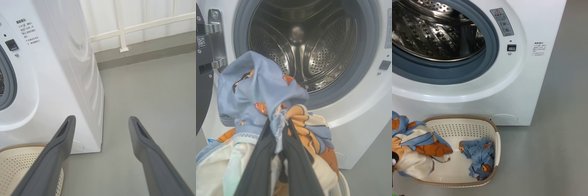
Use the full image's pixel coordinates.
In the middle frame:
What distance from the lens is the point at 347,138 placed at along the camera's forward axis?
0.462m

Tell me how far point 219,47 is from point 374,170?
745 mm

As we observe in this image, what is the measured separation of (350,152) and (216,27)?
553mm

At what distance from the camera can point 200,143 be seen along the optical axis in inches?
22.35

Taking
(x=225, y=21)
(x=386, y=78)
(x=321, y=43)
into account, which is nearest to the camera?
(x=225, y=21)

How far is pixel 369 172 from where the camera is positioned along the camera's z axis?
1.976 ft

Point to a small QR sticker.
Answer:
[201, 41]

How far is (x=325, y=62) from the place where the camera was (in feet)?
2.038

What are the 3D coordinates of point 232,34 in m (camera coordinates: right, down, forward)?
(-0.128, -0.133, 0.270)

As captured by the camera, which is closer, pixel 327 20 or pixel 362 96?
pixel 362 96

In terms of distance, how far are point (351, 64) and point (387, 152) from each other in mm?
601

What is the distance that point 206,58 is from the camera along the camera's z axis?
0.249m

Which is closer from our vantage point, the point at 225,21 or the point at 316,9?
the point at 225,21

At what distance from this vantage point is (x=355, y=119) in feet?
1.356

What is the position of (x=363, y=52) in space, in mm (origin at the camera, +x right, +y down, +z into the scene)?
(157, -102, 317)

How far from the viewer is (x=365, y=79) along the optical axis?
0.357 m

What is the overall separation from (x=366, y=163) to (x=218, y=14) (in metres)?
0.766

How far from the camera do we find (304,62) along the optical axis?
0.633 m
